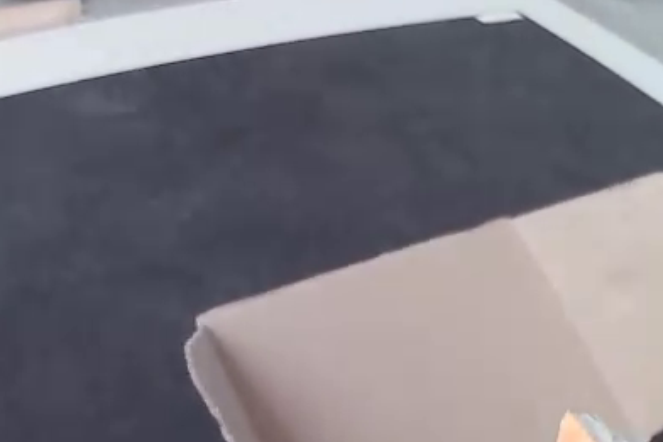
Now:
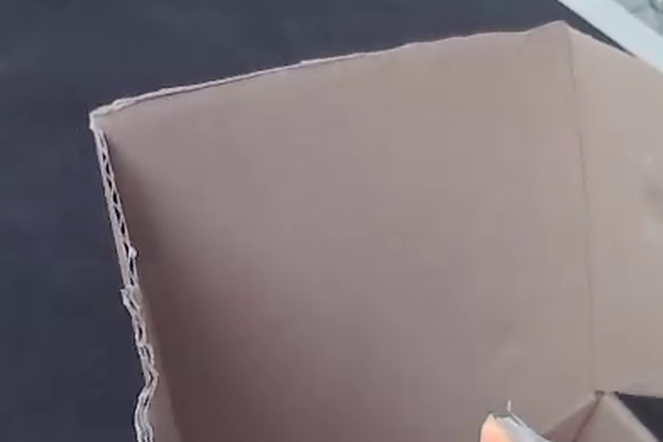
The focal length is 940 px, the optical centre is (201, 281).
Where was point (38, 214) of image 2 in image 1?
hidden
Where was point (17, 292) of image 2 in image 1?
hidden
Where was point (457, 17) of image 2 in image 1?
[581, 135]
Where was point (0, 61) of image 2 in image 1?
[191, 194]
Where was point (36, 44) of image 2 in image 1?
[220, 178]
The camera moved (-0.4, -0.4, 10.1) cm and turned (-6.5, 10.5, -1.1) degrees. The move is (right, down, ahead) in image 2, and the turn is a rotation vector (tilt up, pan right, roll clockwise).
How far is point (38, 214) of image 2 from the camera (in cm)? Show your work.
Match in image 1: hidden, so can't triangulate
Depth by eye ~ 45.3 cm
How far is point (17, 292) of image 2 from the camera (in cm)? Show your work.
Match in image 1: hidden, so can't triangulate
Depth by eye ~ 41.3 cm
